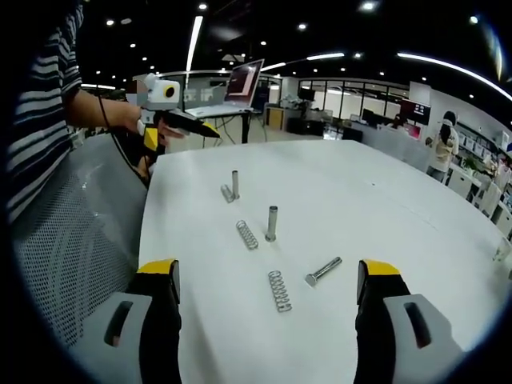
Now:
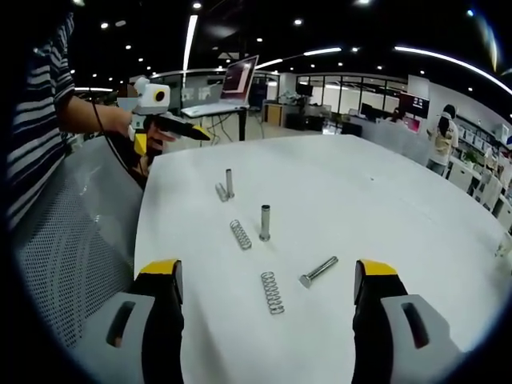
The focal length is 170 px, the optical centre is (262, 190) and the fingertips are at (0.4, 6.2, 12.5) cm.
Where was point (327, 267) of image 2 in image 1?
[332, 267]
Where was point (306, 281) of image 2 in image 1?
[312, 280]
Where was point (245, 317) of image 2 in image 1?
[252, 315]
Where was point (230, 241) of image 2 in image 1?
[237, 241]
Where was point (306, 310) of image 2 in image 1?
[310, 309]
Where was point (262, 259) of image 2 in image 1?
[268, 259]
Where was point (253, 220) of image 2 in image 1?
[259, 221]
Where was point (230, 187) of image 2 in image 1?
[236, 189]
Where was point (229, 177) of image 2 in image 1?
[235, 178]
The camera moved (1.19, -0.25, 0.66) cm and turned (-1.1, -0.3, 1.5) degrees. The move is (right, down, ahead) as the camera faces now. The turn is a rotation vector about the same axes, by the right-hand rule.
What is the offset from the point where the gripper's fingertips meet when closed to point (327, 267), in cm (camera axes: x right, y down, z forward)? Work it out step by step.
Match in image 1: (332, 267)
Lens distortion: too large to triangulate
Estimated depth ≈ 19.3 cm
Right of the camera ≈ 8.5 cm
Down from the camera ≈ 10.0 cm
From the fingertips = (right, down, depth) - fingertips = (8.5, 10.0, 19.3) - (0.4, 6.2, 12.5) = (8.1, 3.8, 6.8) cm
Is that point where the fingertips would close? no
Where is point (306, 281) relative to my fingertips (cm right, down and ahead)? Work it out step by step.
Match in image 1: (312, 280)
Lens distortion: too large to triangulate
Estimated depth ≈ 17.5 cm
Right of the camera ≈ 5.2 cm
Down from the camera ≈ 10.8 cm
From the fingertips = (right, down, depth) - fingertips = (5.2, 10.8, 17.5) - (0.4, 6.2, 12.5) = (4.8, 4.6, 5.0) cm
Is that point where the fingertips would close? no
